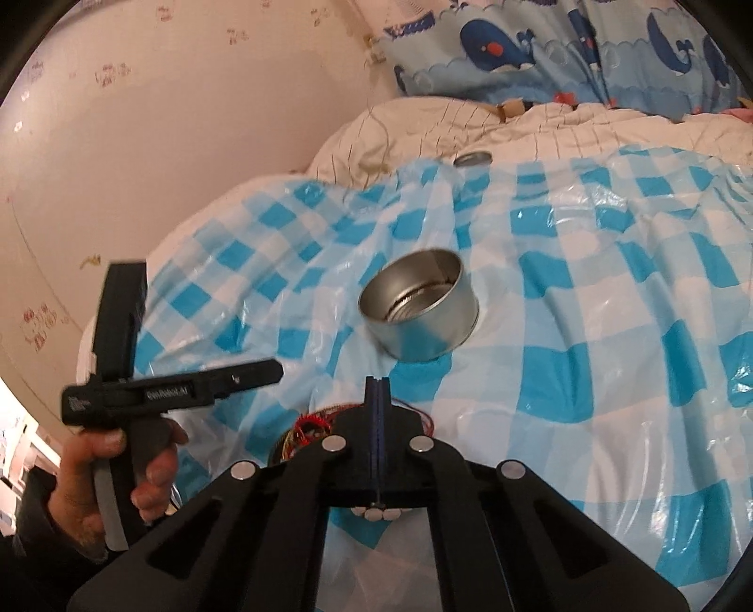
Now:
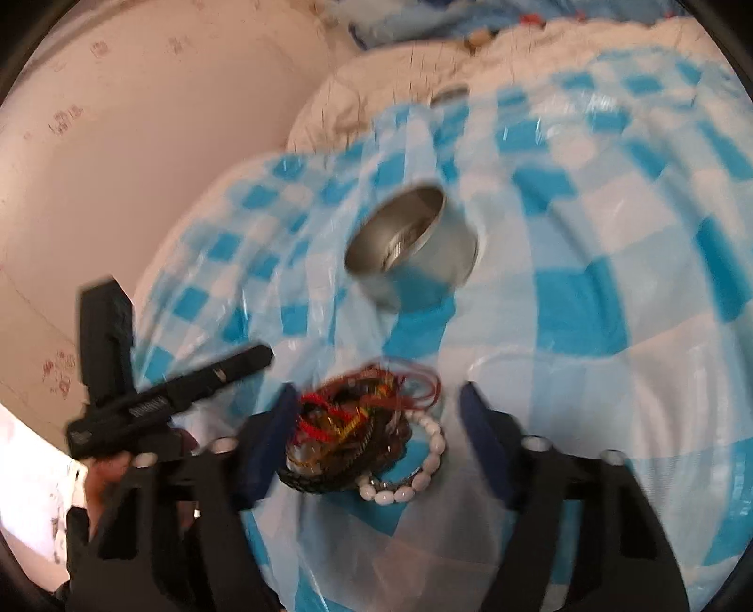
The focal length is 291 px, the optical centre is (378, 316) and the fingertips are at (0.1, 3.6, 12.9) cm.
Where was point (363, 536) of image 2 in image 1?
[347, 547]
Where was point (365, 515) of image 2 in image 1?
[351, 529]
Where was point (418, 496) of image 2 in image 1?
[403, 517]
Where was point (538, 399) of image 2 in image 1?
[512, 449]
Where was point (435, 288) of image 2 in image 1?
[435, 344]
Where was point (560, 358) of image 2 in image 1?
[535, 420]
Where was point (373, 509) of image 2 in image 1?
[360, 524]
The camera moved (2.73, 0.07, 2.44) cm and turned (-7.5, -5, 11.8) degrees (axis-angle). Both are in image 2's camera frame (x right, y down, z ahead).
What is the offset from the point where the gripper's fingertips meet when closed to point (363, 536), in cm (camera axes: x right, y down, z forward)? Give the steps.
Same point in image 1: (347, 547)
Lens distortion: too large to triangulate
Depth by eye ≈ 11.9 cm
Right of the camera ≈ -0.8 cm
Down from the camera ≈ 11.4 cm
From the fingertips = (right, down, depth) − fingertips = (-0.8, 11.4, 11.9) − (0.1, 3.6, 12.9) = (-0.9, 7.8, -1.0) cm
Between the fingers? no
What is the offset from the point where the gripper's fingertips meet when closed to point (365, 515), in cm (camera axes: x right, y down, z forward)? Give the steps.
Same point in image 1: (351, 529)
Lens distortion: too large to triangulate
Depth by eye ≈ 12.7 cm
Right of the camera ≈ -0.7 cm
Down from the camera ≈ 10.5 cm
From the fingertips = (right, down, depth) − fingertips = (-0.7, 10.5, 12.7) − (0.1, 3.6, 12.9) = (-0.8, 6.9, -0.2) cm
Between the fingers? no
